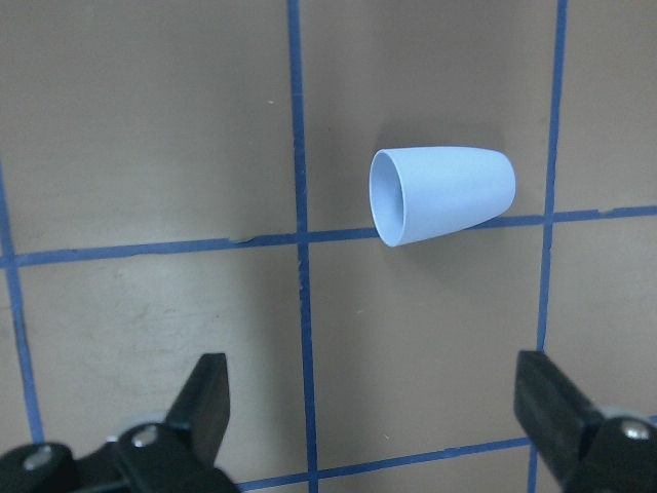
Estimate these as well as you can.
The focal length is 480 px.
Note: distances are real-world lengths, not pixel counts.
Query: How far off is the point at [640, 85] from the point at [447, 256]? Roughly is fine.
Result: approximately 0.24 metres
Query: What's the distance to the point at [578, 181] from the camera position? Roughly is fine.
Result: approximately 0.46 metres
Query: Tell me which of the point at [431, 430] and the point at [522, 16] is more distant from the lens.
Result: the point at [431, 430]
